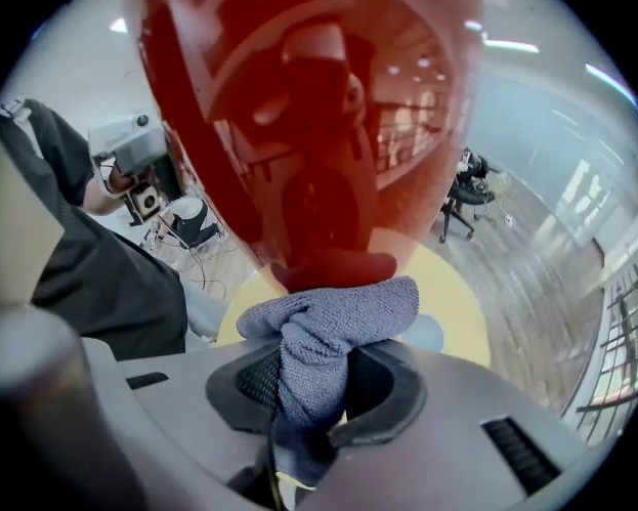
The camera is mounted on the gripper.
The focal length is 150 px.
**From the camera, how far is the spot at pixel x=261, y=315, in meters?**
Around 0.089 metres.

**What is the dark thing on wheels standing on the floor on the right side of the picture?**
An office chair

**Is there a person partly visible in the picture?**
Yes

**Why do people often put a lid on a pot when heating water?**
The lid keeps heat in, so the water boils sooner.

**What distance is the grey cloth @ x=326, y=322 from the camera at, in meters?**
Maybe 0.070 metres.

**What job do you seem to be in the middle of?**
Wiping a shiny red object

